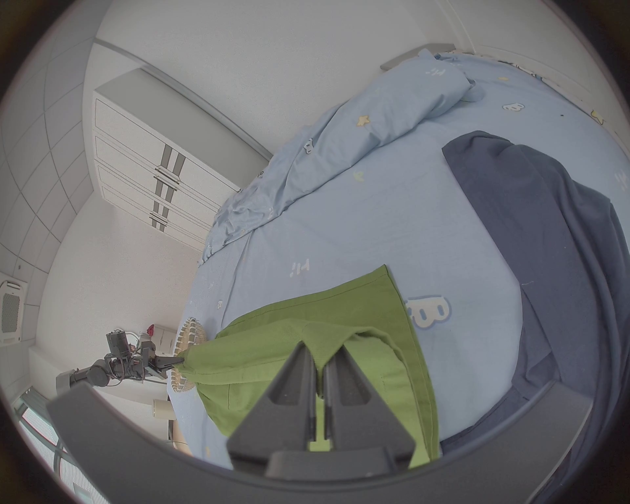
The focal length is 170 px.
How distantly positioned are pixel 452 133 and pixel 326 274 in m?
0.342

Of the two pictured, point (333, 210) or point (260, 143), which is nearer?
point (333, 210)

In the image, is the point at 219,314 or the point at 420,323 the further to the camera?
the point at 219,314

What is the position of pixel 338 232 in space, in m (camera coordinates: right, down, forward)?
(0.044, -0.037, 0.303)

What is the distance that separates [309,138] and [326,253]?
0.389 meters

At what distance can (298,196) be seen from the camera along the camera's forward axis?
46.1 centimetres

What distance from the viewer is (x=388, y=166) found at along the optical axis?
28.8cm

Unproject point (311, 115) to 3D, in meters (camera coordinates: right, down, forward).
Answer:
(-0.020, -1.046, 1.091)

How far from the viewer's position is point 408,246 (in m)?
0.202

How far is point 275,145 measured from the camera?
1.341m

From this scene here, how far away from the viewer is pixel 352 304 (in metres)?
0.216

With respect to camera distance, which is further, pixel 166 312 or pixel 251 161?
pixel 166 312

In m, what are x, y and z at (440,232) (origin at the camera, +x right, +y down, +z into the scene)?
(0.155, -0.025, 0.178)

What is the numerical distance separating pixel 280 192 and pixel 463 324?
20.29 inches

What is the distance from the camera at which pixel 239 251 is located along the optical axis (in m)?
0.621

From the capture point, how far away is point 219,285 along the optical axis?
622 millimetres

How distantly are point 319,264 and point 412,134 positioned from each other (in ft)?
1.077

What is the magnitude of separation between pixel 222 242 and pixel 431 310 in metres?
0.867

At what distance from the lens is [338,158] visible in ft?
1.234

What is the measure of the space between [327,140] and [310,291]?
0.380 metres

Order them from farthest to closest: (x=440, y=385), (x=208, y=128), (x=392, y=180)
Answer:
(x=208, y=128), (x=392, y=180), (x=440, y=385)

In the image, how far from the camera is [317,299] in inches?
10.28

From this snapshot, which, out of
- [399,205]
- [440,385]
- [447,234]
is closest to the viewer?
[440,385]
